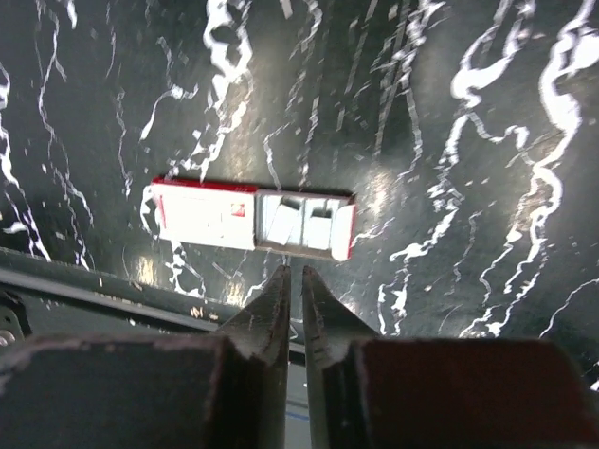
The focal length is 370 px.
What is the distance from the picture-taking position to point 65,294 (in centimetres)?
32.0

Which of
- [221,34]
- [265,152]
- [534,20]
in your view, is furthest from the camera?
[265,152]

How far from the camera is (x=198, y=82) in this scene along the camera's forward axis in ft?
0.686

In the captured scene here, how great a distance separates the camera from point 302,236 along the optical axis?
23.6 centimetres

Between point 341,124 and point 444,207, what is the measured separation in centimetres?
7.7

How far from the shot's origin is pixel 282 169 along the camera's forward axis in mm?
223

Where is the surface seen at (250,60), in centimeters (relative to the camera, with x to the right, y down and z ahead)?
(-2.6, -8.8, 19.8)

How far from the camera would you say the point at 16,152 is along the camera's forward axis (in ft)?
0.836

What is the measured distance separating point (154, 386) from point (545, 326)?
27.1 centimetres

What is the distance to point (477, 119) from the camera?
0.622 ft

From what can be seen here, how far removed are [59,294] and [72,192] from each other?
0.370 ft

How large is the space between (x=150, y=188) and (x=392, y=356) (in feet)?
0.781

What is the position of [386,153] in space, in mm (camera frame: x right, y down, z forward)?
(48, -39, 207)

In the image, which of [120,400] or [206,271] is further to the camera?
[206,271]

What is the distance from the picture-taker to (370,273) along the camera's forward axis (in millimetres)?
244

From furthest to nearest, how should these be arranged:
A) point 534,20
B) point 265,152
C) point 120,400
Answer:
point 265,152 → point 534,20 → point 120,400

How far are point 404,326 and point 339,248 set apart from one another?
0.081m

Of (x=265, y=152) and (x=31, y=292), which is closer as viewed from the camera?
(x=265, y=152)

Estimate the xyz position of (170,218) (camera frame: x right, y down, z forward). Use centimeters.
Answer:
(-8.4, -0.4, 24.1)

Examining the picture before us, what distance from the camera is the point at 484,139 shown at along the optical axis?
0.634 feet

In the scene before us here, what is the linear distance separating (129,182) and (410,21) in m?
0.194

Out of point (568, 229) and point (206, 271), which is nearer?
point (568, 229)

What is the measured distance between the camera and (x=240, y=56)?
0.650ft
